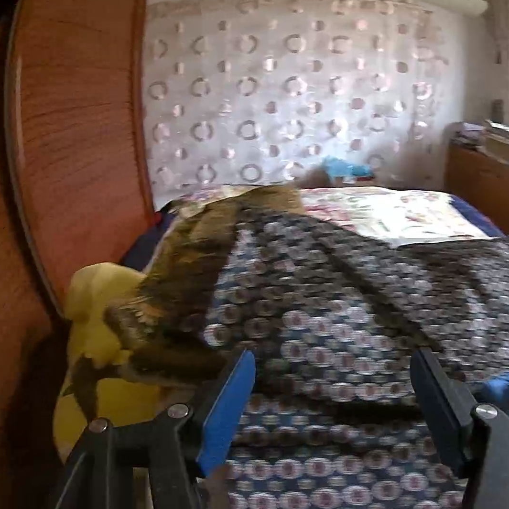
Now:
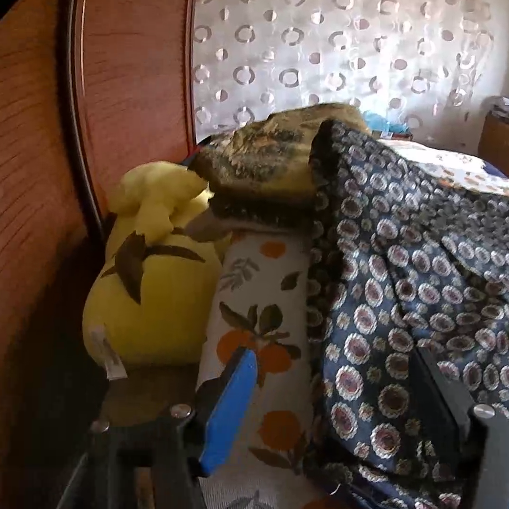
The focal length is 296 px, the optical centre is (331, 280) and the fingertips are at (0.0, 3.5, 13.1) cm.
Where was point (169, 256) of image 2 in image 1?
[119, 379]
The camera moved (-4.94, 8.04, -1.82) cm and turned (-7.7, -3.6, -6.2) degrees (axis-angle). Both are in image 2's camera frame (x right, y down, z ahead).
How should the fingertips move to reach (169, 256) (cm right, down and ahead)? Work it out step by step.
In image 1: (119, 379)
Lens distortion: too large to triangulate
Estimated depth: about 30.9 cm
Right of the camera: about -19.0 cm
Down from the camera: about -2.8 cm
Offset = (right, down, depth) - fingertips = (-19.0, -2.8, 30.9) - (0.0, 3.5, 13.1) = (-19.0, -6.3, 17.8) cm
Between the fingers? no
